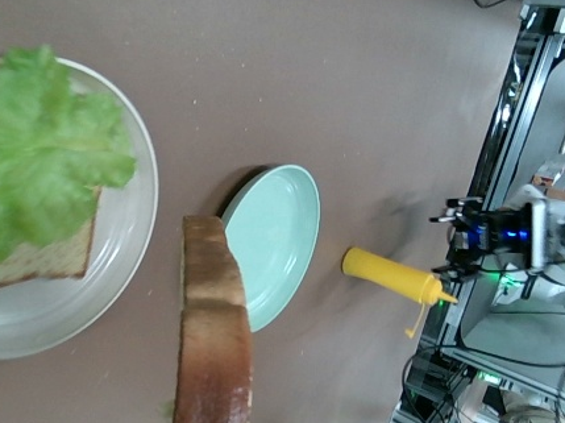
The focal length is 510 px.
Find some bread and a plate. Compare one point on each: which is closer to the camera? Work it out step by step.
Bread: at (215, 355), depth ≈ 12.5 cm
Plate: at (21, 319), depth ≈ 37.3 cm
Depths: 12.5 < 37.3
Closer: bread
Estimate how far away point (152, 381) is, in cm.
54.6
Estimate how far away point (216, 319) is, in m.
0.133
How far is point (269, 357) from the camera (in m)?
0.758
